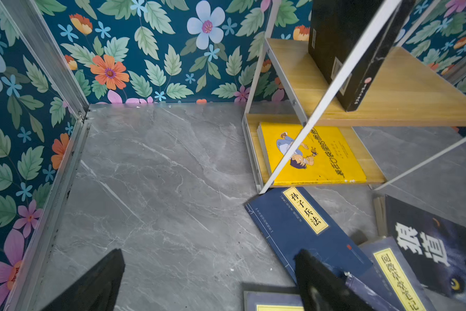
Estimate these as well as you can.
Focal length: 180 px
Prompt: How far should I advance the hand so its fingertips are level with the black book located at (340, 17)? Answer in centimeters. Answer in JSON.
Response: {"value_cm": 18.4}

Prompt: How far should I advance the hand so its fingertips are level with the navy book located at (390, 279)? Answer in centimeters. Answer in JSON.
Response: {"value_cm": 12.4}

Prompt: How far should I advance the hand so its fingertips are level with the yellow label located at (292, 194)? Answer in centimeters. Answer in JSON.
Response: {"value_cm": 23.9}

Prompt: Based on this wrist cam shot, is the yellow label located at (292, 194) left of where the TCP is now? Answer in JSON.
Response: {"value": false}

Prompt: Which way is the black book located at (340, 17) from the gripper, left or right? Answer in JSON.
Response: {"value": "right"}

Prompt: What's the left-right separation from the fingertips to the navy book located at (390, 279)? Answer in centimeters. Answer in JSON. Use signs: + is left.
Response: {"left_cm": -31.7}

